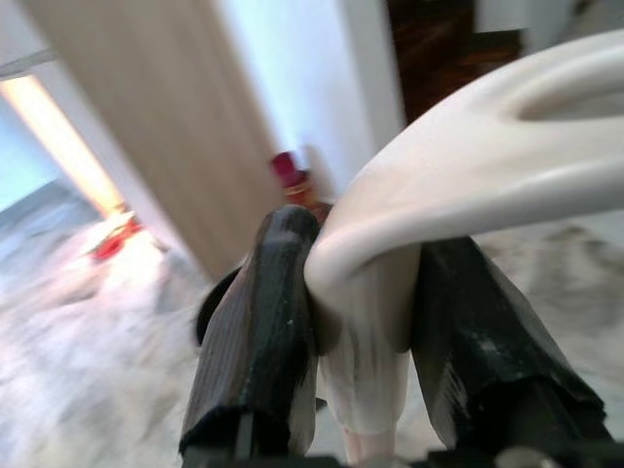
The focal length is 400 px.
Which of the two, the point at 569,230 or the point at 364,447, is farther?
the point at 569,230

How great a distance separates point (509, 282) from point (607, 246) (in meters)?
1.150

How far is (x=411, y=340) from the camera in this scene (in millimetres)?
80

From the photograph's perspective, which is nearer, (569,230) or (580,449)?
(580,449)

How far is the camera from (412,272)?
6.8 centimetres

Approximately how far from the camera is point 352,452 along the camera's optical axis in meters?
0.113

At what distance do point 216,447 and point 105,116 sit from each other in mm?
1083

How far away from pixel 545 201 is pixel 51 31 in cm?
111.1

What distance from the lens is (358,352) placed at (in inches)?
3.02

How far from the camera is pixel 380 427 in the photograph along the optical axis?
4.00 inches

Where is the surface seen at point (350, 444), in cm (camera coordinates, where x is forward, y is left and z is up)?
(10.9, -1.1, -6.0)

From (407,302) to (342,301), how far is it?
13 mm

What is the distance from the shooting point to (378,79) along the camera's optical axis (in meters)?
0.993

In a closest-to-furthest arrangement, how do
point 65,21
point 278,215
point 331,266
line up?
point 331,266
point 278,215
point 65,21

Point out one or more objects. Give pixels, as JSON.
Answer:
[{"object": "dustpan handle", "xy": [458, 186]}]

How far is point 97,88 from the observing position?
3.117ft

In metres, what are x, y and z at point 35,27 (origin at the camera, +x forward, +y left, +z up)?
(0.860, 0.602, 0.437)

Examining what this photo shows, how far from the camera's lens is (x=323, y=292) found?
6.6 cm
